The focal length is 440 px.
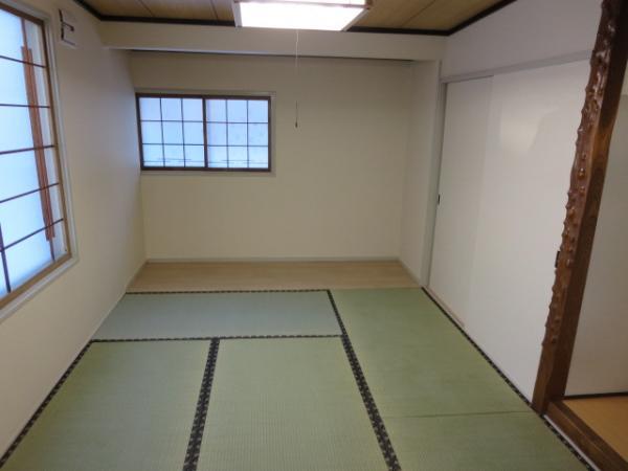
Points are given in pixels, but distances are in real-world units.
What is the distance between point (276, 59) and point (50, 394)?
13.1ft

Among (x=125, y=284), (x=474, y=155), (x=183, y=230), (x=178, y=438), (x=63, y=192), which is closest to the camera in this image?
(x=178, y=438)

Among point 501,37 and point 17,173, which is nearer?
point 17,173

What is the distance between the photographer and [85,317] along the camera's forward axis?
351 centimetres

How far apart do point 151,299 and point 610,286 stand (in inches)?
151

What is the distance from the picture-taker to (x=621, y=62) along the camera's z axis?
2.22 meters

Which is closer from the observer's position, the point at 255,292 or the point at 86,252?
the point at 86,252

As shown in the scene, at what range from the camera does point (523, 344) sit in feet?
9.80

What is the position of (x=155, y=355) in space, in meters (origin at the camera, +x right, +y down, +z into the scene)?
(-1.20, 0.91, 3.36)

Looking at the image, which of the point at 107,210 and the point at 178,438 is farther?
the point at 107,210

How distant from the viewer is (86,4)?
3.59 meters

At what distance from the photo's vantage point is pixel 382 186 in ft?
18.4

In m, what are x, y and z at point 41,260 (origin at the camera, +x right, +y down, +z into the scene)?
(-1.84, 0.17, 2.98)

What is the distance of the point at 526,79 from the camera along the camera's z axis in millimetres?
2953

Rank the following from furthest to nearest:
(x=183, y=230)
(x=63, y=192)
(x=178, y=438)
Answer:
(x=183, y=230)
(x=63, y=192)
(x=178, y=438)

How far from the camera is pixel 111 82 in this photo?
424cm

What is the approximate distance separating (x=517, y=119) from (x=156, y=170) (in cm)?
401

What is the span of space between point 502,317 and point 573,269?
2.79ft

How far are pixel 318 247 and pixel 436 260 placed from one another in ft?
5.44

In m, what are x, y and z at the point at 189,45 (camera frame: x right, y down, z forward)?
(-1.14, -1.75, 4.09)

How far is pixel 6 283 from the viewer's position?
2518 mm

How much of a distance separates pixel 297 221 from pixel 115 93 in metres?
2.49

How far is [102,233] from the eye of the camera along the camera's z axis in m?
3.94
